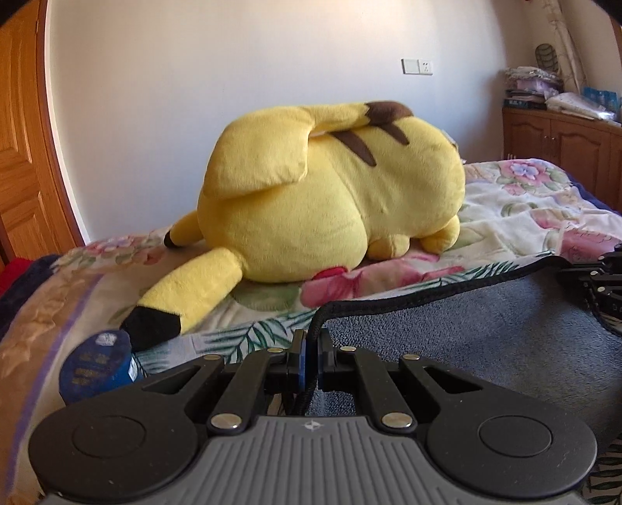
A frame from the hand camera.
camera to the big yellow plush toy at (331, 194) longer than camera to the floral bedspread at (525, 210)?

no

Check if the grey towel at (467, 334) is closer to camera than the blue round tin at (97, 365).

no

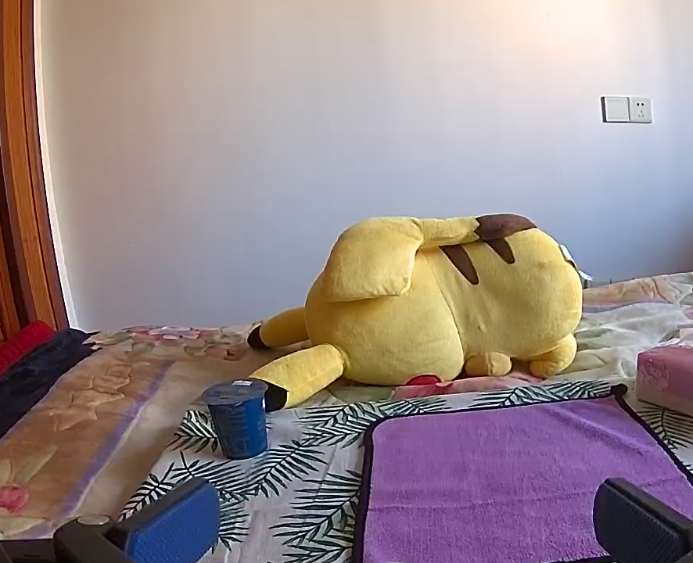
camera to the small blue cup at (238, 421) longer than camera to the spot at pixel (526, 15)?

no

Check if the yellow plush toy at (445, 308) is closer to camera than the leaf-print sheet at (281, 503).

no

